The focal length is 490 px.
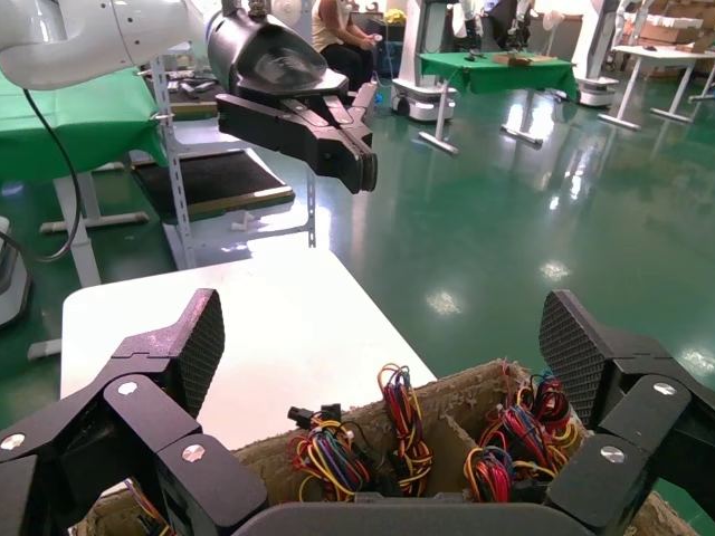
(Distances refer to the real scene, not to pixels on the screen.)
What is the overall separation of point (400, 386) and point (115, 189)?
2649 mm

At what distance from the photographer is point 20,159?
119.9cm

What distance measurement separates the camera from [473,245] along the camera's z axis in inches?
96.45

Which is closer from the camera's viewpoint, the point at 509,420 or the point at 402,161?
the point at 509,420

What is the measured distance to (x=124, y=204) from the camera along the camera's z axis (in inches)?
96.84

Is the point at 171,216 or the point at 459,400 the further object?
the point at 171,216

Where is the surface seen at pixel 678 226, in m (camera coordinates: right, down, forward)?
(1.781, -0.232, 2.713)

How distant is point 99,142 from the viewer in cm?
124.7

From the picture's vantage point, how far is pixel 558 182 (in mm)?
3165

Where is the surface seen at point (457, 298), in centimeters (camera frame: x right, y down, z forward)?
(42.2, 13.0, 206.9)

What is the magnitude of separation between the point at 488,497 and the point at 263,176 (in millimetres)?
1701

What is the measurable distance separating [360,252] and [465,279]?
1.682ft

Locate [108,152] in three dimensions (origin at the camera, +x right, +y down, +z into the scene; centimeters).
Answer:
(-65.5, -30.5, 127.0)

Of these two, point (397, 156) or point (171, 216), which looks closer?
point (171, 216)

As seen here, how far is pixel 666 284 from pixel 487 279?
0.837m

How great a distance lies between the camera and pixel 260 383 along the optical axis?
0.790 meters

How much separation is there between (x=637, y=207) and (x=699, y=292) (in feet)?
2.756

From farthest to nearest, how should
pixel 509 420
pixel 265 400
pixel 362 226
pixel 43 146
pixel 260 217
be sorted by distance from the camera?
pixel 362 226 > pixel 260 217 > pixel 43 146 > pixel 265 400 > pixel 509 420

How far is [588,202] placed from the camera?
9.605 ft

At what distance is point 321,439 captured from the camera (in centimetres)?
35.5

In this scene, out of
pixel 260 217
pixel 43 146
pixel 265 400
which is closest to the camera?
pixel 265 400

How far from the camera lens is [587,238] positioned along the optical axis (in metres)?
2.565

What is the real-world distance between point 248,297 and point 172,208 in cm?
81.0
